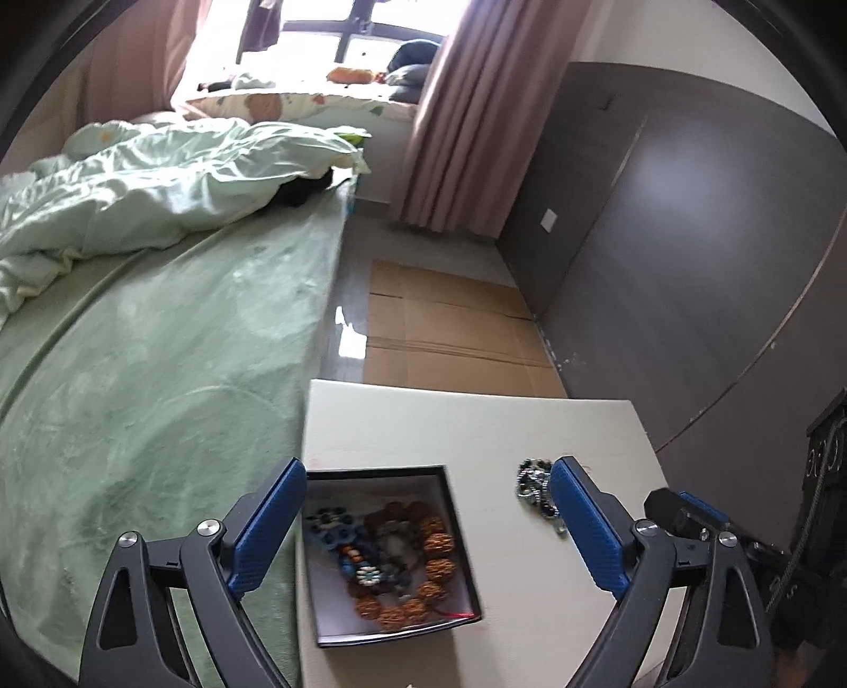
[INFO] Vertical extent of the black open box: 5.1cm
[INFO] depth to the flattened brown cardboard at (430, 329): 108.8cm
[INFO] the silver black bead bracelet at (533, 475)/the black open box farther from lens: The silver black bead bracelet
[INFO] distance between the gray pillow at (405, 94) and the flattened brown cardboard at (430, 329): 116.1cm
